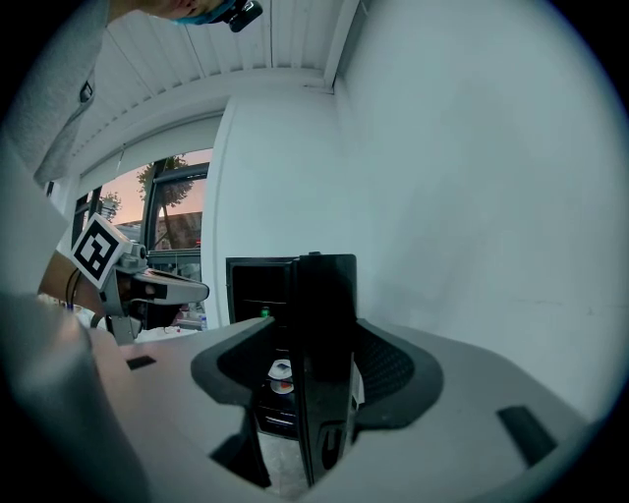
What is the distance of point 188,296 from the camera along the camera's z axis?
0.510 feet

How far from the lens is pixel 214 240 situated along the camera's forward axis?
0.862 meters

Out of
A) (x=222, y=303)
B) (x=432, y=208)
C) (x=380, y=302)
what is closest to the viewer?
(x=432, y=208)

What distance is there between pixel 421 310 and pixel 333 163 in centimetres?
102.7

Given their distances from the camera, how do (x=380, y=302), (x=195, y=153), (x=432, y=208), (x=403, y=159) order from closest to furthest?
1. (x=432, y=208)
2. (x=403, y=159)
3. (x=380, y=302)
4. (x=195, y=153)

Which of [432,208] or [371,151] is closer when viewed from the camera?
[432,208]

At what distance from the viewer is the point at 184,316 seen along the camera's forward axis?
1151mm

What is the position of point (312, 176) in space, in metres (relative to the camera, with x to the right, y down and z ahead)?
(-0.022, -0.487, 0.962)

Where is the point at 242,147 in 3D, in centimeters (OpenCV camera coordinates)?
(-54.5, -74.4, 92.3)

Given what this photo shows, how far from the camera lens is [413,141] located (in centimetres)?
43.7

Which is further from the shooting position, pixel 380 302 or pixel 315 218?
pixel 315 218

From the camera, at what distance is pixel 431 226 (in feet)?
1.376

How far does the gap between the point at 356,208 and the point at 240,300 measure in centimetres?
80.6

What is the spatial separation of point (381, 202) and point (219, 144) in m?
1.231

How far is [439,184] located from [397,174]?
23.4cm

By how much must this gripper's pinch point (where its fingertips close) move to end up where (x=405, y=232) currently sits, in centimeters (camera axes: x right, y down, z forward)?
(37.8, -11.5, 44.9)

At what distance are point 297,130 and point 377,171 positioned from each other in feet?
2.452

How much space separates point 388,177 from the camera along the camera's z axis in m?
0.626

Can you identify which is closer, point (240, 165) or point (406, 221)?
point (406, 221)

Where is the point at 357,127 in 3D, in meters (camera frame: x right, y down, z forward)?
(0.292, -0.837, 0.849)

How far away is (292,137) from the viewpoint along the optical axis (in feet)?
3.178

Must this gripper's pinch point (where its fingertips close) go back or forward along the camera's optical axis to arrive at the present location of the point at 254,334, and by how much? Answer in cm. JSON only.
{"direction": "back", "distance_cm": 3.8}

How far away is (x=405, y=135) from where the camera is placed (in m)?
0.467

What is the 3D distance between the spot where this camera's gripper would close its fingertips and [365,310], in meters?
0.879

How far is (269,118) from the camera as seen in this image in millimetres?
963

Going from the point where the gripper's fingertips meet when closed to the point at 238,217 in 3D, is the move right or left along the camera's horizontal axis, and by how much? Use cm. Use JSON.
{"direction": "left", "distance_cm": 49.1}

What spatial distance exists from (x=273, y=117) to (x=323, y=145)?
0.508m
